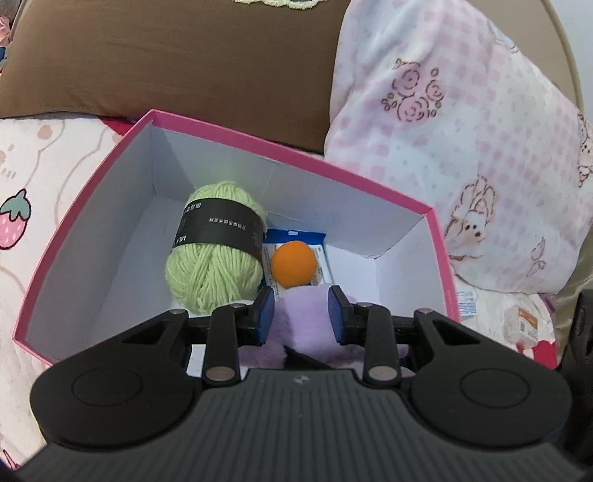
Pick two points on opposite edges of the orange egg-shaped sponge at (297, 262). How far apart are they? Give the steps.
Real size ≈ 3.9 cm
Endpoints: (270, 268), (316, 259)
Apparent size = √((316 − 270)² + (268 − 259)²) = 47 px
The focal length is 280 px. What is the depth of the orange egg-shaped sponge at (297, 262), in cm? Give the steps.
Depth = focal length × real size / apparent size = 280 × 3.9 / 47 = 23.2 cm
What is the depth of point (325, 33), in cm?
25.4
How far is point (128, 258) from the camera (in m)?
0.221
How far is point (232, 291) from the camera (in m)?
0.190
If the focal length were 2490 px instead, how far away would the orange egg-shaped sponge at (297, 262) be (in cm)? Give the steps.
Depth = focal length × real size / apparent size = 2490 × 3.9 / 47 = 206.6 cm
